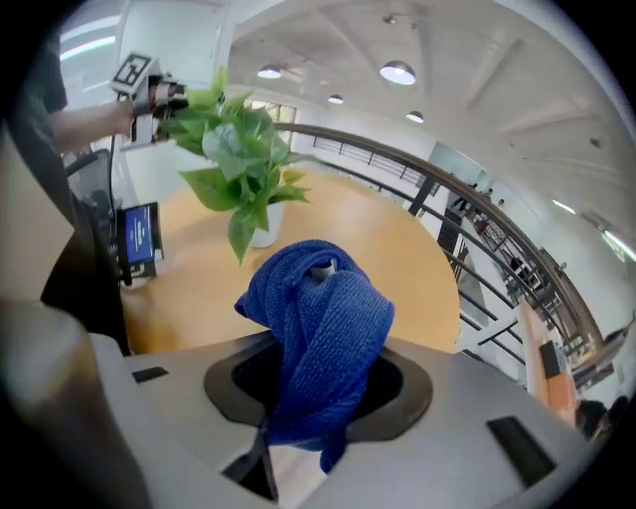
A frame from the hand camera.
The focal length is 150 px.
Determine whether point column 371, row 128 or point column 262, row 195 is closer to the camera.

Point column 262, row 195

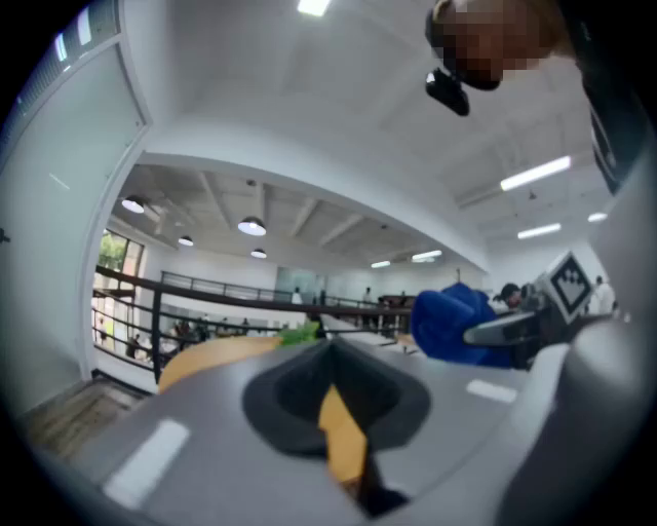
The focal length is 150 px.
Determine whether point column 203, row 238 or point column 310, row 156 is closer to the camera.

Point column 310, row 156

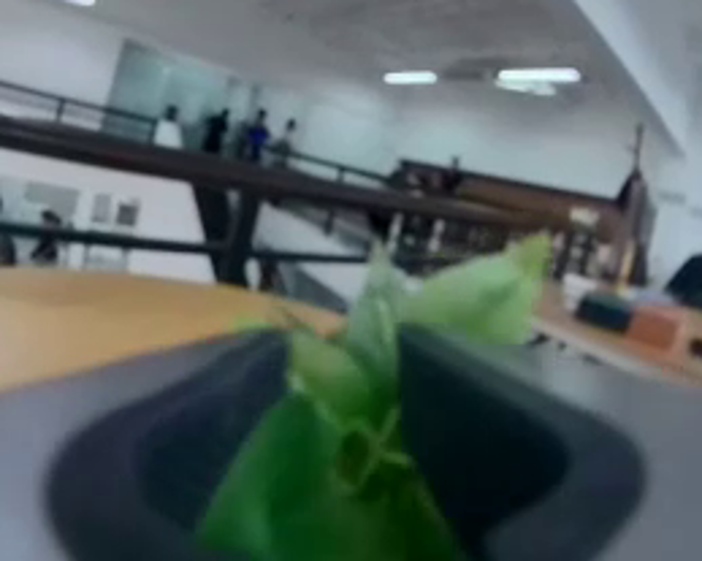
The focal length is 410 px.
Determine whether point column 378, row 6 or point column 266, row 63 is closer to the camera.

Point column 378, row 6

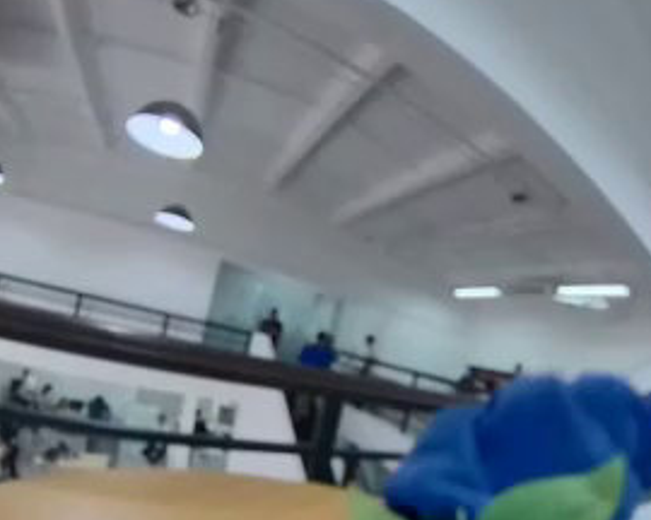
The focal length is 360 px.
Determine whether point column 567, row 345 or point column 305, row 266 is closer to the camera.

Point column 567, row 345

